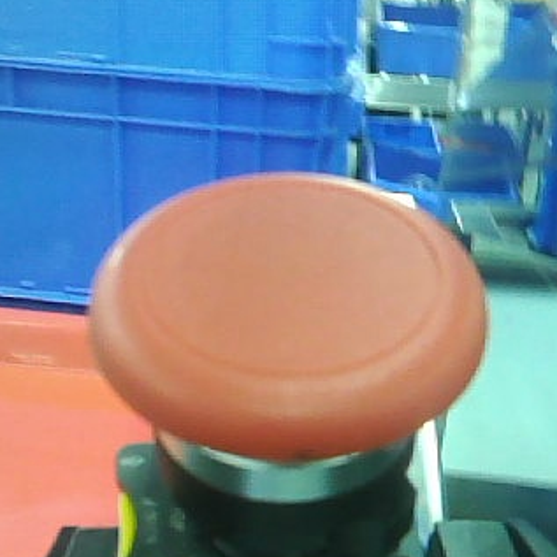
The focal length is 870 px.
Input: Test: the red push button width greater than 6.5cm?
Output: No
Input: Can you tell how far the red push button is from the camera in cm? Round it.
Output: 9cm
